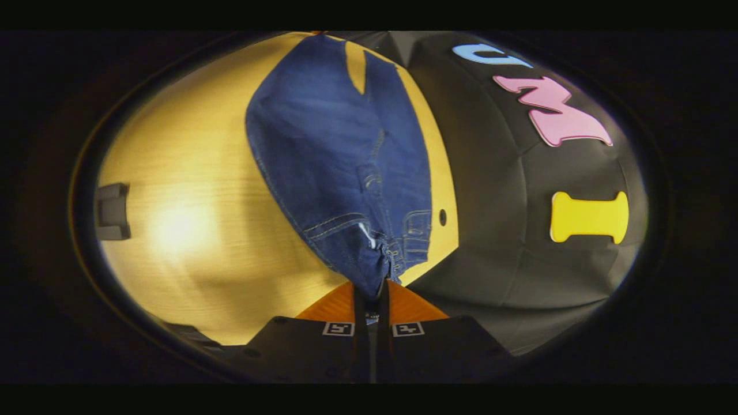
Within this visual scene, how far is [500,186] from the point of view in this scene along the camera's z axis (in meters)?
0.324

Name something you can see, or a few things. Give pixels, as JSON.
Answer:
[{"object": "bare wood-grain table", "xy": [190, 231]}]

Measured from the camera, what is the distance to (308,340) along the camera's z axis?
54 mm

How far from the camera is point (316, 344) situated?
0.172 ft

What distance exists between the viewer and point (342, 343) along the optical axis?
0.184 ft

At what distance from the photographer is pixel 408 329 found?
0.066 metres

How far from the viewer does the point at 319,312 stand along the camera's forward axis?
0.088m
